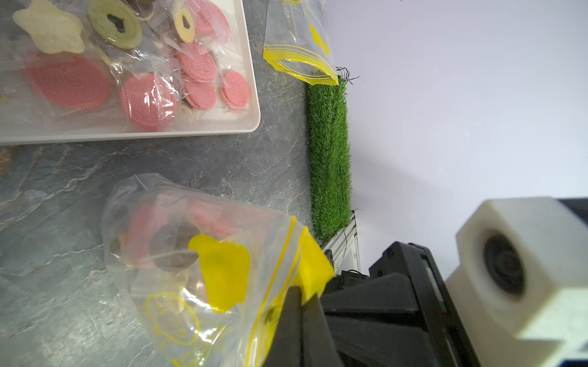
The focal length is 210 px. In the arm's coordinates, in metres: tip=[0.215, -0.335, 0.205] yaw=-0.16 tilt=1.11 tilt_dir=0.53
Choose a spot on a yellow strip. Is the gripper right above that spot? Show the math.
Yellow strip: pixel (292, 222)
Spot straight below the gripper: (130, 254)
Offset right in the image ≈ 0.000 m
Offset up in the image ≈ 0.032 m
Image right, in the arm's axes = (cos(yaw), sin(yaw)) = (cos(-0.16), sin(-0.16)) = (0.987, -0.159)
Image up, in the arm's axes = (-sin(yaw), cos(yaw)) = (0.159, 0.987)
Move = offset right * image right + offset up * image up = 0.000 * (0.987, -0.159) + 0.032 * (0.159, 0.987) = (0.005, 0.032) m
New position = tip + move = (0.215, -0.335) + (0.005, 0.032) = (0.220, -0.303) m
Length of the move = sqrt(0.005^2 + 0.032^2) = 0.032 m
Lined up (within 0.02 m)? 0.032 >= 0.02, so no
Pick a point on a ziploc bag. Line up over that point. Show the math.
Ziploc bag: pixel (297, 51)
Spot straight below the gripper: (130, 254)
Offset right in the image ≈ 0.190 m
Offset up in the image ≈ 0.294 m
Image right, in the arm's axes = (cos(yaw), sin(yaw)) = (cos(-0.16), sin(-0.16)) = (0.987, -0.159)
Image up, in the arm's axes = (-sin(yaw), cos(yaw)) = (0.159, 0.987)
Move = offset right * image right + offset up * image up = 0.190 * (0.987, -0.159) + 0.294 * (0.159, 0.987) = (0.234, 0.260) m
New position = tip + move = (0.215, -0.335) + (0.234, 0.260) = (0.449, -0.075) m
Length of the move = sqrt(0.234^2 + 0.260^2) = 0.350 m
Lined up before the move (within 0.02 m)? 0.350 >= 0.02, so no
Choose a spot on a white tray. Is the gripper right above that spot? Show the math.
White tray: pixel (233, 124)
Spot straight below the gripper: (130, 254)
Offset right in the image ≈ 0.098 m
Offset up in the image ≈ 0.148 m
Image right, in the arm's axes = (cos(yaw), sin(yaw)) = (cos(-0.16), sin(-0.16)) = (0.987, -0.159)
Image up, in the arm's axes = (-sin(yaw), cos(yaw)) = (0.159, 0.987)
Move = offset right * image right + offset up * image up = 0.098 * (0.987, -0.159) + 0.148 * (0.159, 0.987) = (0.120, 0.130) m
New position = tip + move = (0.215, -0.335) + (0.120, 0.130) = (0.335, -0.205) m
Length of the move = sqrt(0.120^2 + 0.130^2) = 0.177 m
Lined up (within 0.02 m)? 0.177 >= 0.02, so no
